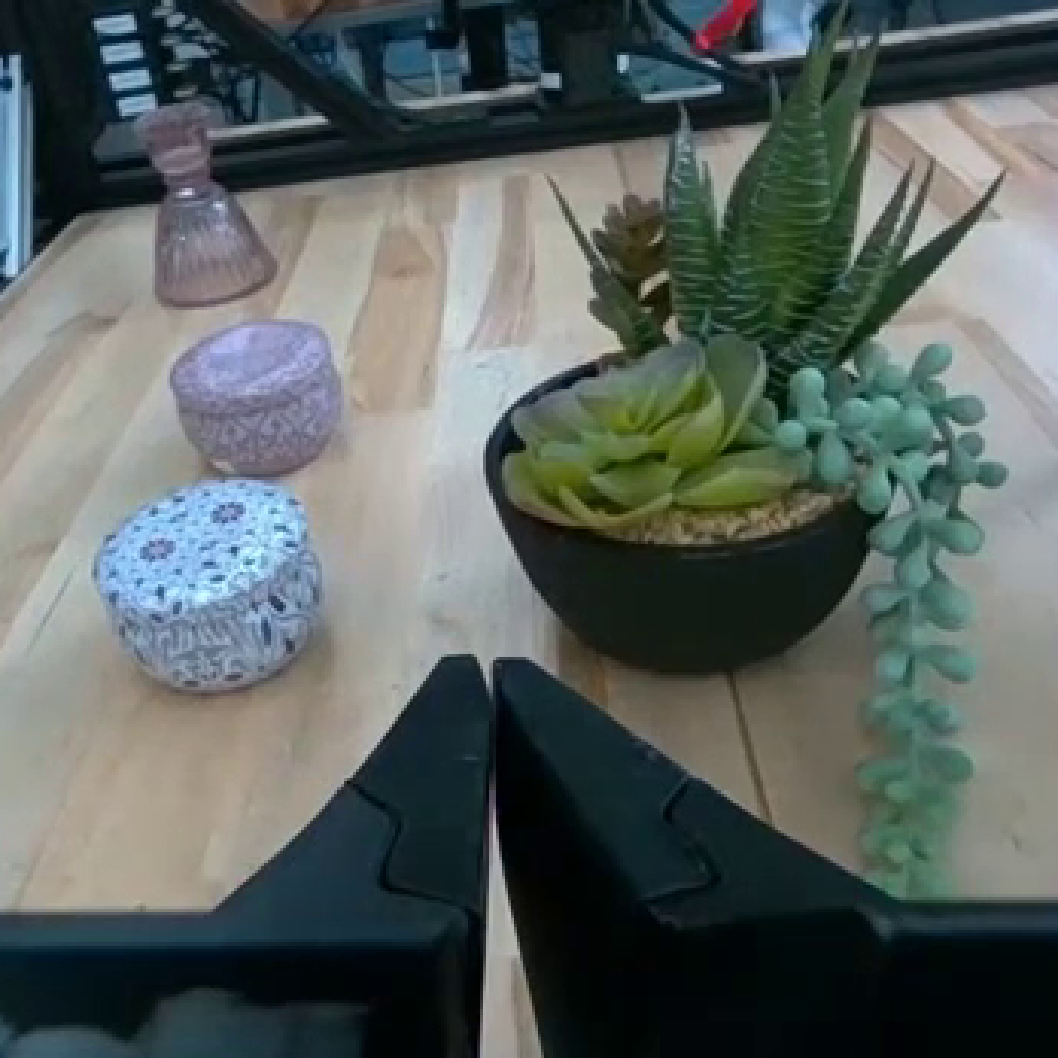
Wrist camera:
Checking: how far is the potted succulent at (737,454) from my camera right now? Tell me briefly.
Roughly 0.222 m from the viewpoint.
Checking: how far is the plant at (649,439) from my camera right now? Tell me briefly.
Roughly 0.223 m from the viewpoint.
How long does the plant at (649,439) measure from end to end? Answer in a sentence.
It measures roughly 0.062 m.
